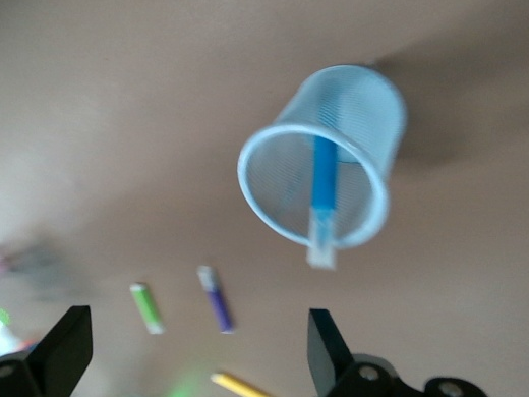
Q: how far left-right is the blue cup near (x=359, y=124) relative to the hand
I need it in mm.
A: Right by 107 mm
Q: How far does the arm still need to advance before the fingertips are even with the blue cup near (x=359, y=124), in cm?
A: 13.4 cm
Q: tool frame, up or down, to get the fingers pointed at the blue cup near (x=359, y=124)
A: Up
